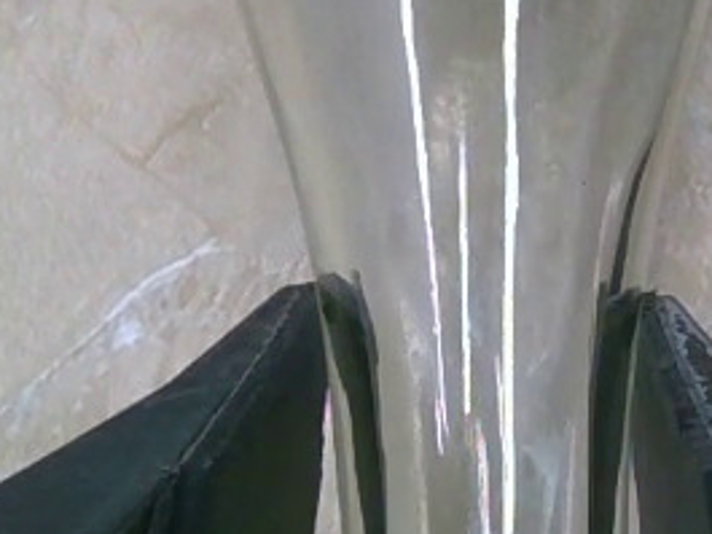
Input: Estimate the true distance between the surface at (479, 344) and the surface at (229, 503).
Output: About 4 centimeters
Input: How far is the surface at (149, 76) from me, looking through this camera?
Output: About 23 centimeters
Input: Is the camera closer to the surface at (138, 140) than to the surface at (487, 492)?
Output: No
